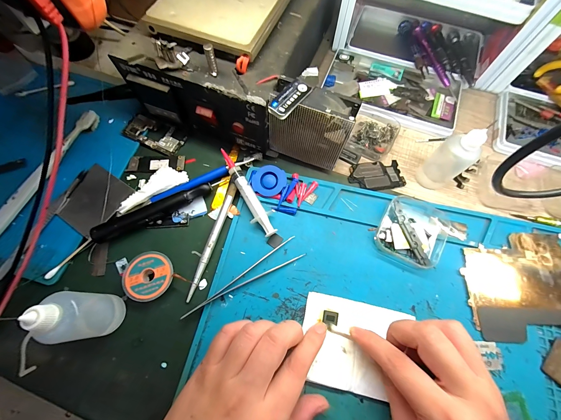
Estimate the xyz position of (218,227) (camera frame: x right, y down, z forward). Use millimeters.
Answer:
(-66, 18, 257)

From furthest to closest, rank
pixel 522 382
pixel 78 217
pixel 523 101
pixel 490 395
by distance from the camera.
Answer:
pixel 523 101
pixel 78 217
pixel 522 382
pixel 490 395

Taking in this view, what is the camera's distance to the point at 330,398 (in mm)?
208

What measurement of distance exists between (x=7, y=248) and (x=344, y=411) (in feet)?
1.19

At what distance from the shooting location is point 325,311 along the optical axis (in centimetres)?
23.1

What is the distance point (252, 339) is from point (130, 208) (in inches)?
7.41

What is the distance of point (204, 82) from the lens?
0.734 ft

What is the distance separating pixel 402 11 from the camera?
37.9 centimetres

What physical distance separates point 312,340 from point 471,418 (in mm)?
108

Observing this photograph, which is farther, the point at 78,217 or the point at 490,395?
the point at 78,217

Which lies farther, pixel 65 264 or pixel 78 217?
pixel 78 217

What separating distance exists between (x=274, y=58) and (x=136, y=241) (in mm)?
233

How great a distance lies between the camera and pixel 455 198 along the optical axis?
28.3cm

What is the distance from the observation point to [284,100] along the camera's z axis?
21.0 cm

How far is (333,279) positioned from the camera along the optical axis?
245 millimetres

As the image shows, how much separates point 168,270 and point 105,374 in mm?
99

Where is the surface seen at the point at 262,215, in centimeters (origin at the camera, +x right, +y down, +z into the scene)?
(-1.9, 0.5, 25.3)

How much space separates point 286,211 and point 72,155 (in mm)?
266

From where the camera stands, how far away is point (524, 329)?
0.749ft

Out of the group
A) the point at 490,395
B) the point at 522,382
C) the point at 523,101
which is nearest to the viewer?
the point at 490,395

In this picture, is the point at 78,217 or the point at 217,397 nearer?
the point at 217,397

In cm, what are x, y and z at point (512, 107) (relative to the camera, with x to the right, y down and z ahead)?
(31.7, -14.0, 33.3)

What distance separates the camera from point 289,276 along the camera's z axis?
0.24m
